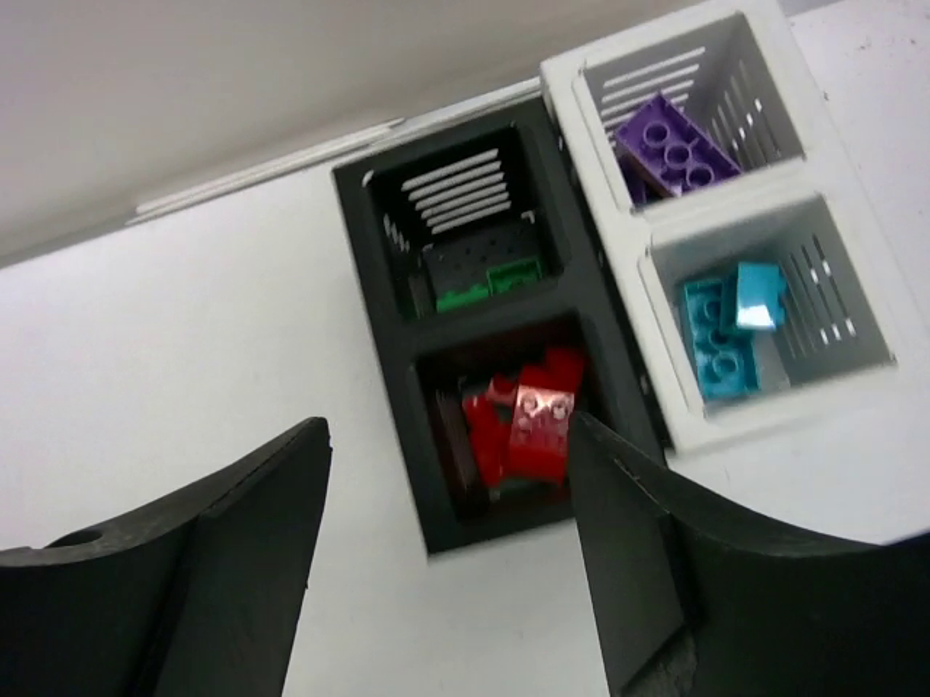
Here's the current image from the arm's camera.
Q: Hit the white bin near (724, 58) from its left side, as seen in the image: would it move toward the picture's middle? Answer in JSON.
A: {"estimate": "no"}
Q: If this photo were rotated 360 degrees, which side would the white bin near (724, 58) be on, right or left? Answer in JSON.
A: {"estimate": "right"}
Q: Is there more horizontal room between the purple brick near (676, 156) and the left edge of the photo than between it and the right edge? Answer in JSON.
A: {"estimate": "yes"}
